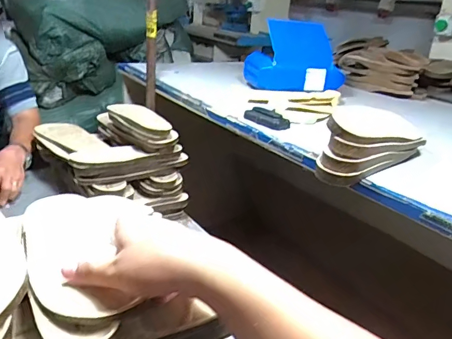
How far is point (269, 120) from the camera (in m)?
0.88
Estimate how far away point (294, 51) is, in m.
1.13
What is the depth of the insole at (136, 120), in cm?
112.5
